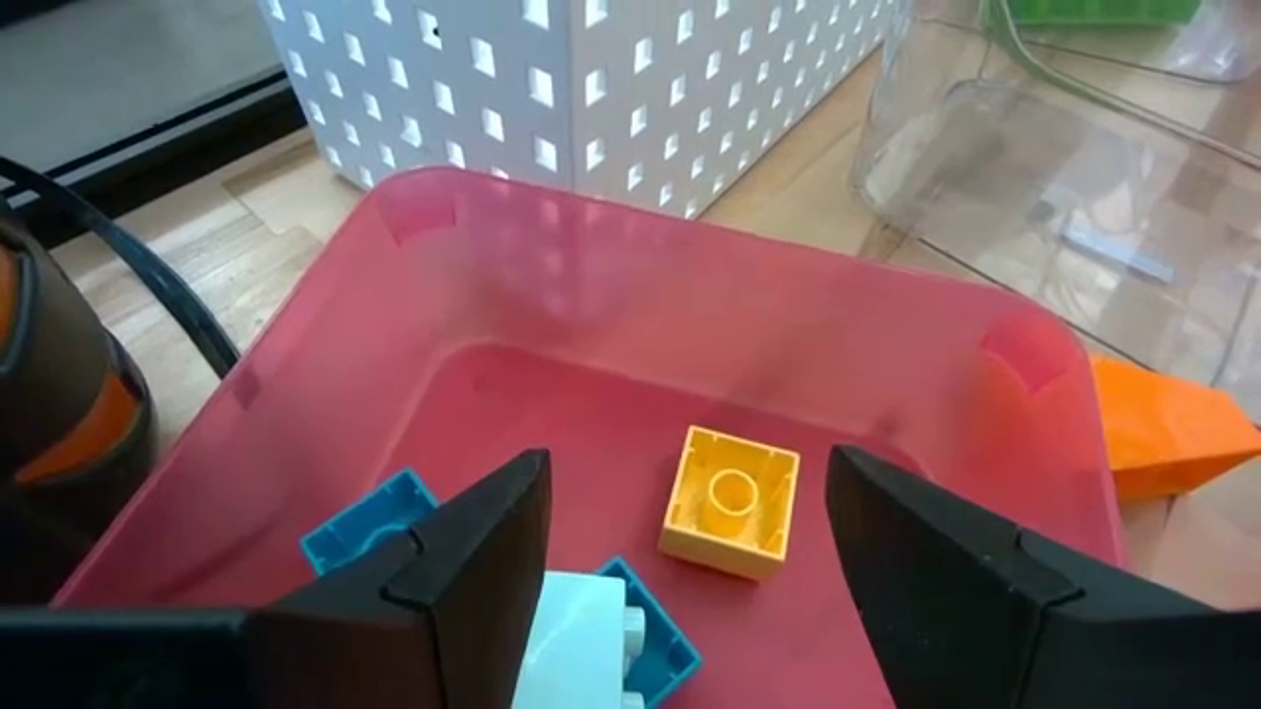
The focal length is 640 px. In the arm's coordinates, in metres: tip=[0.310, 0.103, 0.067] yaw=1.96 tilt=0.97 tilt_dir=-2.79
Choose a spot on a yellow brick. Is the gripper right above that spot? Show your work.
Yellow brick: pixel (730, 501)
Where the gripper would land: (656, 603)
Offset right in the picture ≈ 0.020 m
Offset up in the picture ≈ 0.022 m
Picture right, in the arm's axes = (cos(yaw), sin(yaw)) = (cos(1.96), sin(1.96)) = (-0.379, 0.925)
Picture up, in the arm's axes = (-sin(yaw), cos(yaw)) = (-0.925, -0.379)
Move = offset right × picture right + offset up × picture up = 0.020 × (-0.379, 0.925) + 0.022 × (-0.925, -0.379) = (-0.028, 0.010) m
Goal = tip + move = (0.310, 0.103) + (-0.028, 0.010) = (0.282, 0.113) m
Distance to move = √((-0.028)² + 0.010²) = 0.030 m
Lined up (within 0.02 m)? 0.030 ≥ 0.02, so no
